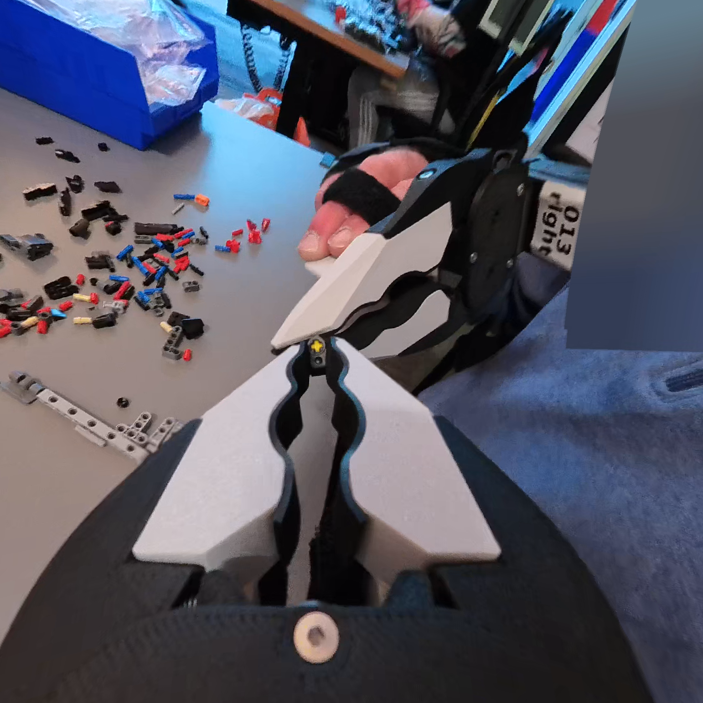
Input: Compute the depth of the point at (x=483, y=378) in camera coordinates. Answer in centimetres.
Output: 35.2 centimetres.
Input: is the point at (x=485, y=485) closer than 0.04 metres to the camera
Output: Nope.
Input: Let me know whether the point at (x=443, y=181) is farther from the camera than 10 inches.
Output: Nope.
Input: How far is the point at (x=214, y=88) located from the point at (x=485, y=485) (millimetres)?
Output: 689 millimetres.
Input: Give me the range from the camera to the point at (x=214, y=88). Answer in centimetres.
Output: 57.1 centimetres.
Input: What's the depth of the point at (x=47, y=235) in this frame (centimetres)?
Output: 32.9 centimetres.
